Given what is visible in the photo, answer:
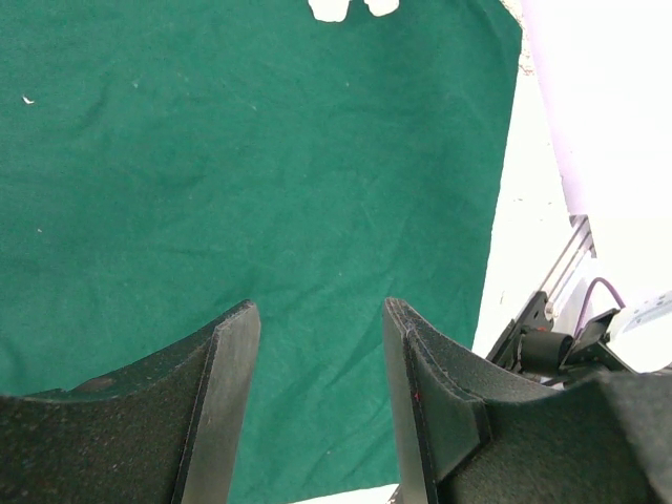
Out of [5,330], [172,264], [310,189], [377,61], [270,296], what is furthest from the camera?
[377,61]

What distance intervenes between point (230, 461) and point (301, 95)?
0.286 m

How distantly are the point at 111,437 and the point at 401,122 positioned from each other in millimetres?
398

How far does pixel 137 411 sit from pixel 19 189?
0.709 ft

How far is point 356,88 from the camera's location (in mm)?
365

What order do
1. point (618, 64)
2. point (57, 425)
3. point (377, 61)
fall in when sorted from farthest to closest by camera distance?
1. point (618, 64)
2. point (377, 61)
3. point (57, 425)

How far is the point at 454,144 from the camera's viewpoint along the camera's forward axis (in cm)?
46.4

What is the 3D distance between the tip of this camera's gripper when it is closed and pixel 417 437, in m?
0.069

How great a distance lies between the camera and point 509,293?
56.4cm

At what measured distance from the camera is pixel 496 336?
1.781 ft

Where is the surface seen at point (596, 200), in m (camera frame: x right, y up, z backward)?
(0.439, 0.098, -0.696)

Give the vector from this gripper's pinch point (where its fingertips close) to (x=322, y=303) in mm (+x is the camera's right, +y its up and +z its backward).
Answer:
(-7, -21, -199)

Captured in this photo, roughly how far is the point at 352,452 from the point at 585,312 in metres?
0.560

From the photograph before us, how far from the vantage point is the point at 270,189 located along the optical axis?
0.312 metres

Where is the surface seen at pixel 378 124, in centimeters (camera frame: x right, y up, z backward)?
(3.6, 12.5, -38.5)

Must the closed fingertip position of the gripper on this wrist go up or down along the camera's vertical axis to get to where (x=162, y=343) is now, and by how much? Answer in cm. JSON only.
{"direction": "down", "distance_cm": 3.7}

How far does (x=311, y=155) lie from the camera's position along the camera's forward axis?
0.336m

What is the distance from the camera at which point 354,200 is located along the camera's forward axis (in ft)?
1.208

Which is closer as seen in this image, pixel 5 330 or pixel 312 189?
pixel 5 330

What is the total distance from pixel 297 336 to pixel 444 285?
19.9 cm

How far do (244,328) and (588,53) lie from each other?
2.214ft

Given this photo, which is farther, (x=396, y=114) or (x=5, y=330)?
(x=396, y=114)

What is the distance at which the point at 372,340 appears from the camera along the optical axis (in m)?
0.388

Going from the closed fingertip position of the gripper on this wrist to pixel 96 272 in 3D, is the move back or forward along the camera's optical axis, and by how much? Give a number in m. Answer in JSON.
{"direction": "forward", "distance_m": 0.088}

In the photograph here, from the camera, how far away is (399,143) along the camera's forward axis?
405 millimetres

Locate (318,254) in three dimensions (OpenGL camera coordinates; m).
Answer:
(-0.018, 0.003, -0.344)
